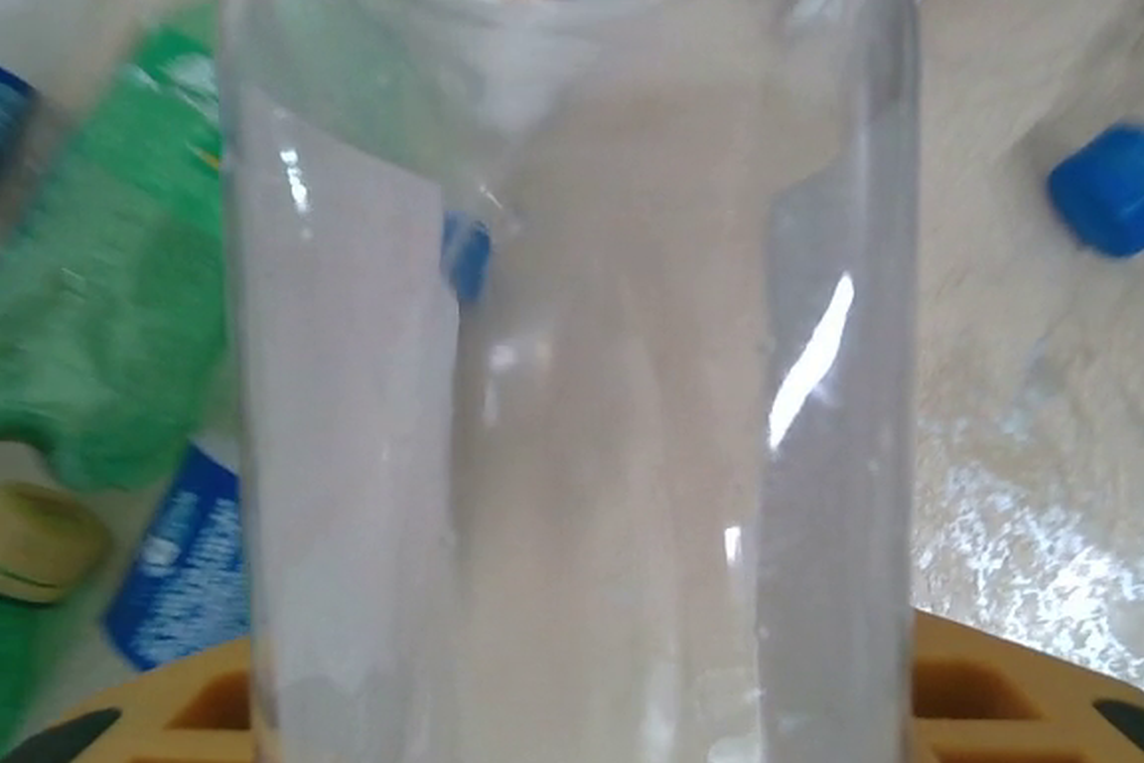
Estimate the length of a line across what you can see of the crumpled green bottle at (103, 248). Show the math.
Real size ≈ 4.7 cm
Opposite edges: (2, 248), (221, 248)
Apparent size = 221 - 2 = 219 px
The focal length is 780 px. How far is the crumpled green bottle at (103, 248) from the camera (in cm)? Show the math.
Distance = focal length × real size / apparent size = 780 × 4.7 / 219 = 16.7 cm
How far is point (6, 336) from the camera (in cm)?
16.3
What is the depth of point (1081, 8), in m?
0.221
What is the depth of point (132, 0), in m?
0.238
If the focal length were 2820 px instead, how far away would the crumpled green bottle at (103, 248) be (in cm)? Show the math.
Distance = focal length × real size / apparent size = 2820 × 4.7 / 219 = 60.5 cm
